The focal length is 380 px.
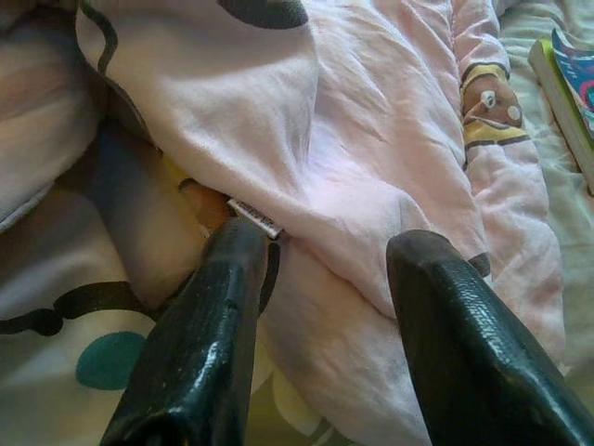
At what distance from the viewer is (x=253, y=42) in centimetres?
14.9

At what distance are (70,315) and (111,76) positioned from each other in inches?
3.34

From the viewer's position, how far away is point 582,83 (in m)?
0.277

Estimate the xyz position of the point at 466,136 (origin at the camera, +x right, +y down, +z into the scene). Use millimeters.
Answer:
(104, -55, 230)

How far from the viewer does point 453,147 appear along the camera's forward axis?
21.6 centimetres

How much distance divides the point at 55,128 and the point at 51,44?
30 millimetres

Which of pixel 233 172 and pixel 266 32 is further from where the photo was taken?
pixel 266 32

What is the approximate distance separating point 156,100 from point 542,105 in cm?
27.7

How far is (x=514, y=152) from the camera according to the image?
0.222m

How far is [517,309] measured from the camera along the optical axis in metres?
0.178

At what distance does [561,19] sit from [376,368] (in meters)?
0.402

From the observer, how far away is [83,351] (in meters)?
0.134

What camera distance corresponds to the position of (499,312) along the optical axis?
0.209 feet

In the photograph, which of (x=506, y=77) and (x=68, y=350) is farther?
(x=506, y=77)

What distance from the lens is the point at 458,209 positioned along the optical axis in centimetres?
19.1

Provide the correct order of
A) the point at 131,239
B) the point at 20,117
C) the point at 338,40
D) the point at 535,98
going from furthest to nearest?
the point at 535,98 → the point at 338,40 → the point at 131,239 → the point at 20,117

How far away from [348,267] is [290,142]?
55 mm

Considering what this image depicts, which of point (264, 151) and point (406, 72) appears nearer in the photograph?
point (264, 151)

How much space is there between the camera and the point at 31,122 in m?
0.120

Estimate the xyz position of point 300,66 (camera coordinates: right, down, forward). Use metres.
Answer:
(0.001, -0.069, 0.164)

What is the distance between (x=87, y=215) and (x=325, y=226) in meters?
0.089

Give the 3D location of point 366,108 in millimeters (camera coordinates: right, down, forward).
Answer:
(39, -66, 212)

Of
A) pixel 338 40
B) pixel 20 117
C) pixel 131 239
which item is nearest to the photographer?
pixel 20 117
